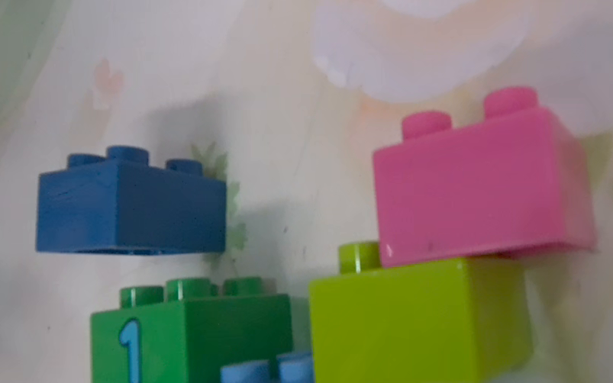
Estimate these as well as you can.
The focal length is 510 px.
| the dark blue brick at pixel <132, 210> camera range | 140 millimeters. |
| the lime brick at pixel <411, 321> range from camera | 82 millimeters. |
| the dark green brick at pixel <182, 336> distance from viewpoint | 117 millimeters. |
